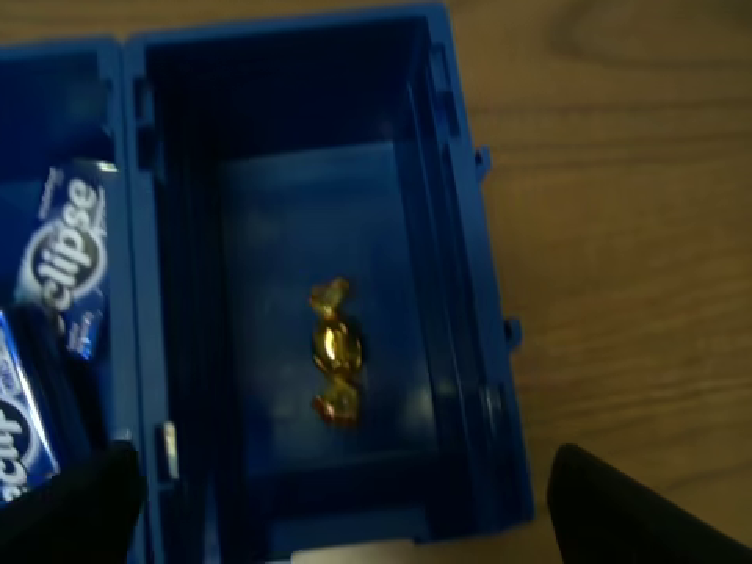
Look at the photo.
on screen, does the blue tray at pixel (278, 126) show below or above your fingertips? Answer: above
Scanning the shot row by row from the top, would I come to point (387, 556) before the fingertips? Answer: no
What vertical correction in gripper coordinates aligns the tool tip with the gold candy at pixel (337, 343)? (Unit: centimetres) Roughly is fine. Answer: down 4 centimetres
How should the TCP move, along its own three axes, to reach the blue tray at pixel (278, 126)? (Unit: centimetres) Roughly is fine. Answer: left 3 centimetres / up 3 centimetres / forward 14 centimetres
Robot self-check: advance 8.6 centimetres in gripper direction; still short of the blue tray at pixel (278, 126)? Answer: yes
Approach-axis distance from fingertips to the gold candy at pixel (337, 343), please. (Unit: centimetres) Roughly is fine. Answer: 10 centimetres
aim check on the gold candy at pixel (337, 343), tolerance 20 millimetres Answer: no
